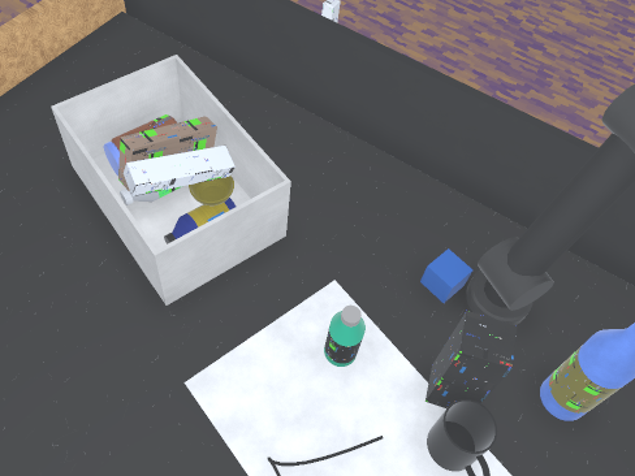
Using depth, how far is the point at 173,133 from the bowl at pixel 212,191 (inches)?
5.2 inches.

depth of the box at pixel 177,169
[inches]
41.9 inches.

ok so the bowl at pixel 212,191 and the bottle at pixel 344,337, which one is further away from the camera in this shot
The bowl.

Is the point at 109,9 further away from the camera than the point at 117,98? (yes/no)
Yes.

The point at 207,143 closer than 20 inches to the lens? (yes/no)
No.

